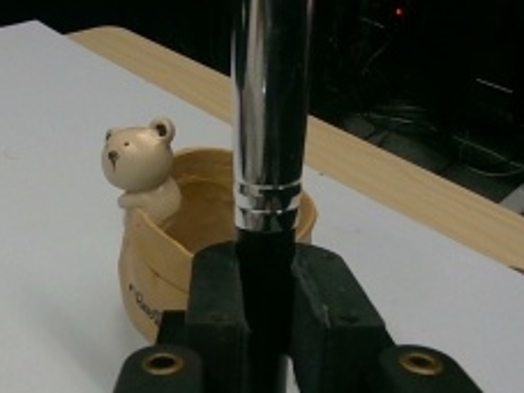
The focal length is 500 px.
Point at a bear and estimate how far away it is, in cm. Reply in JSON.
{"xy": [137, 156], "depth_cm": 18.0}
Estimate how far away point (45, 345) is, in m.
0.236
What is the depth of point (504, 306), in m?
0.267
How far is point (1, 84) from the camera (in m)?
0.437
